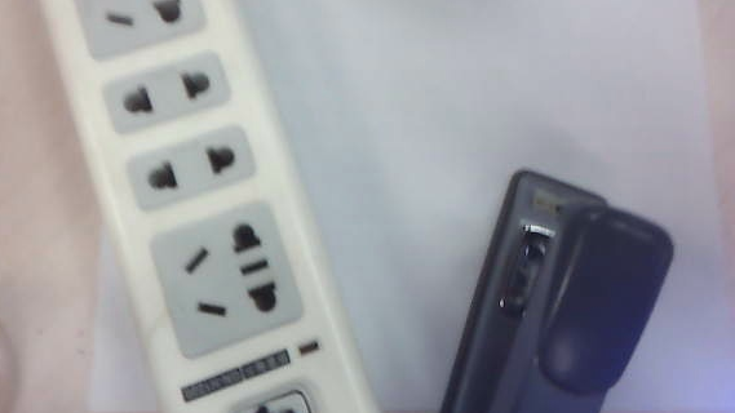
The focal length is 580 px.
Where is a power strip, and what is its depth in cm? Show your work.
Location: (242, 325)
Endpoints: (113, 235), (296, 175)
Size in the image = √((296 − 113)² + (235 − 175)²) = 193 px
Actual size ≈ 5.3 cm
Distance from the camera = focal length × actual size ÷ size in the image = 580 × 5.3 ÷ 193 = 15.9 cm
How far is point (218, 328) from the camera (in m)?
0.157
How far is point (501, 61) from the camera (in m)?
0.211
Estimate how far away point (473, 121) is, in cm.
20.7
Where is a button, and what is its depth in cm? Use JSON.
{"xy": [291, 399], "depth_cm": 15.5}
